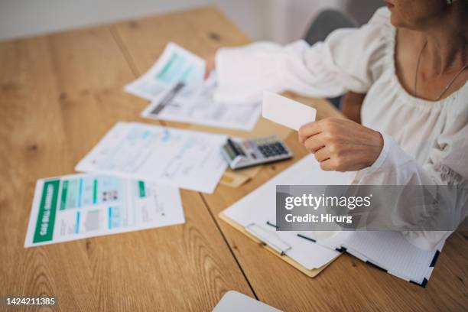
**Question:** Tell me how far into the scene the green printed document at (98, 208) sits, measured from the camera.
**Answer:** 119.1 cm

**Question:** From where the camera stands, is the calculator or the clipboard closer?
**Answer:** the clipboard

**Question:** What's the 3D distance the green printed document at (98, 208) to the blank white business card at (286, 111)?
**Answer:** 38.7 cm

**Question:** how far away is the spot at pixel (153, 74) from the camera in this shot
**Answer:** 163.9 cm

**Question:** Which is the more faraway one, the spot at pixel (154, 132) or the blank white business card?
**Answer:** the spot at pixel (154, 132)

**Question:** What's the range from the camera to the spot at pixel (386, 164)?
**Answer:** 103.0 cm

**Question:** What depth would a depth sensor at the camera report for the spot at pixel (115, 247)?
**Answer:** 112.1 cm

